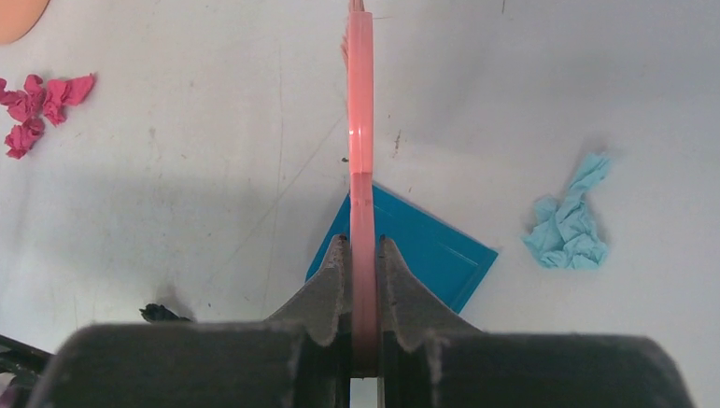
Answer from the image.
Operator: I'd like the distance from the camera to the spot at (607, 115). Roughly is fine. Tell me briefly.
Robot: Maybe 275 millimeters.
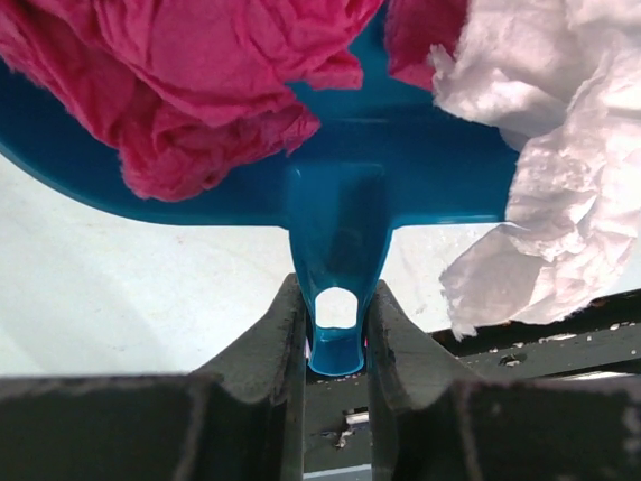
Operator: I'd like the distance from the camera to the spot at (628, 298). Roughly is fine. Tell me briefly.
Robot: Maybe 298 millimeters.
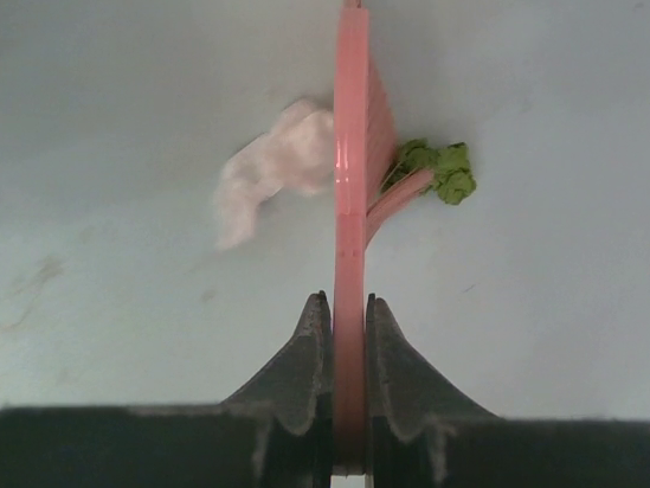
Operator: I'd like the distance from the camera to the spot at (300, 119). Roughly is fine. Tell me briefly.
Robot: Maybe 242 millimeters.
